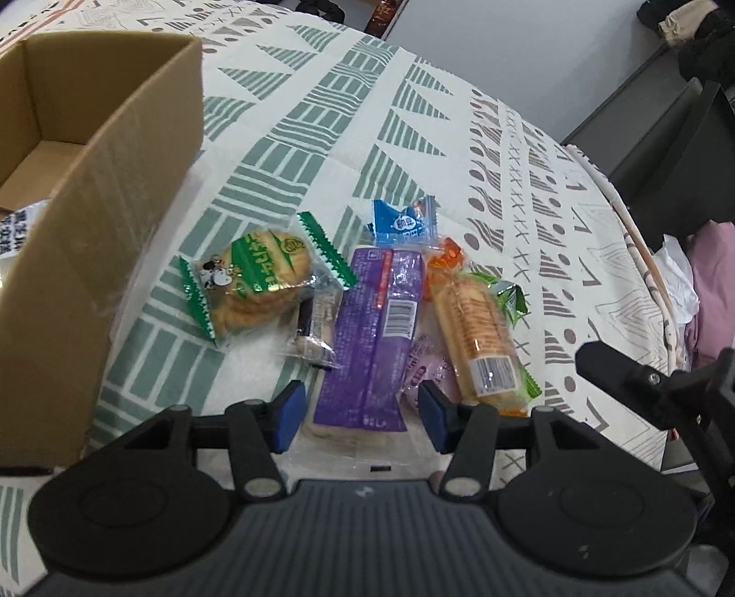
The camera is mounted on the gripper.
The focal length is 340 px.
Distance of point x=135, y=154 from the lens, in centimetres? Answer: 10 cm, roughly.
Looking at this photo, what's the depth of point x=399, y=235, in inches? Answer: Depth: 8 in.
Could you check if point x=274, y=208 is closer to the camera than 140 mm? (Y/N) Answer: N
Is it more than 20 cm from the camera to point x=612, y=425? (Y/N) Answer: Y
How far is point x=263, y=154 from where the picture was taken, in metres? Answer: That's 0.23 m.
